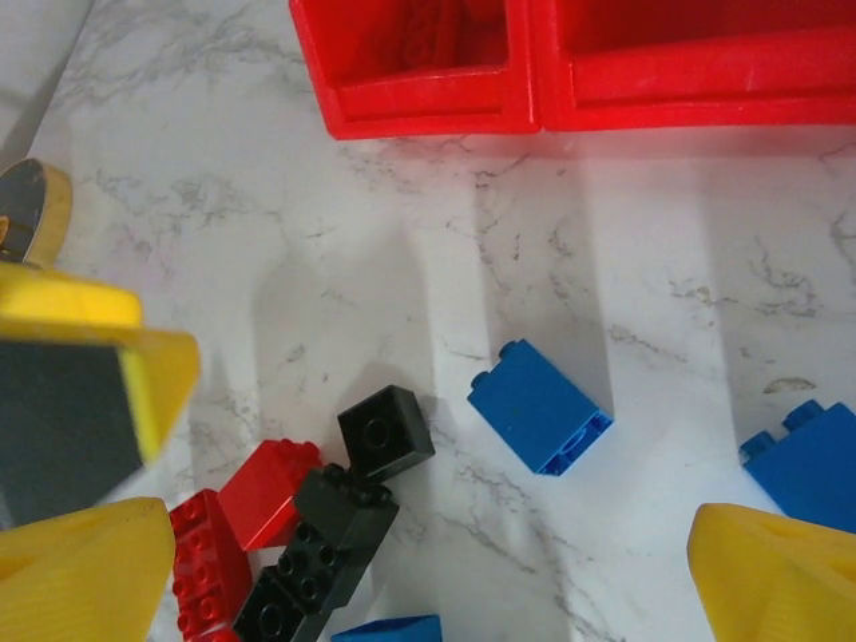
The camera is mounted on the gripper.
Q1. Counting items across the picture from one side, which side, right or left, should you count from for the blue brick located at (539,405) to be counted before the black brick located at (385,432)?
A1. Right

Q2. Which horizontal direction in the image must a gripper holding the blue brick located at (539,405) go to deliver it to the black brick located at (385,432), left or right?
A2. Left

